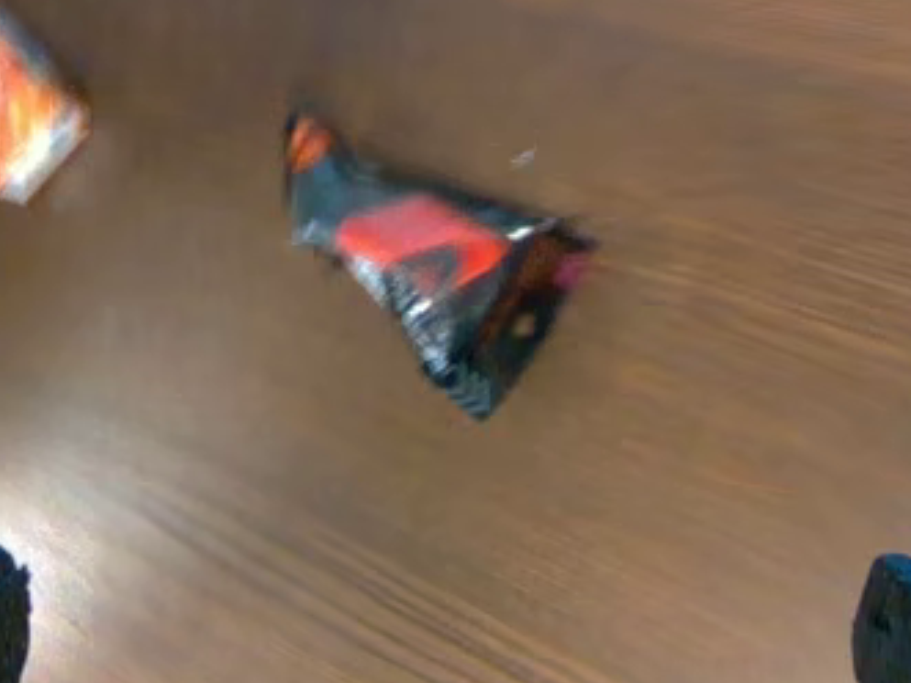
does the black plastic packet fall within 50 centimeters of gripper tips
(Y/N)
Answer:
Y
